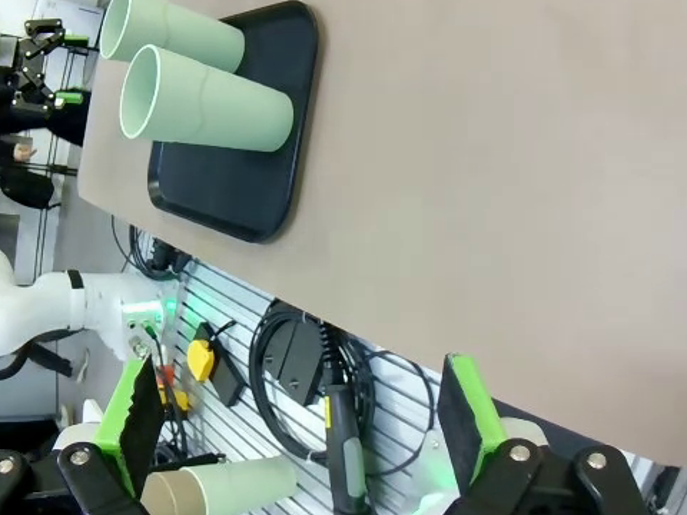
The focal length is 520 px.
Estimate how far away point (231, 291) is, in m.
0.853
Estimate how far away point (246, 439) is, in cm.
79.5
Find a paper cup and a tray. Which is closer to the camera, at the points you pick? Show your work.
Paper cup: pixel (178, 100), depth ≈ 43.4 cm
Tray: pixel (235, 193), depth ≈ 60.1 cm
Depths: 43.4 < 60.1
Closer to the camera: paper cup
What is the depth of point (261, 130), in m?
0.509
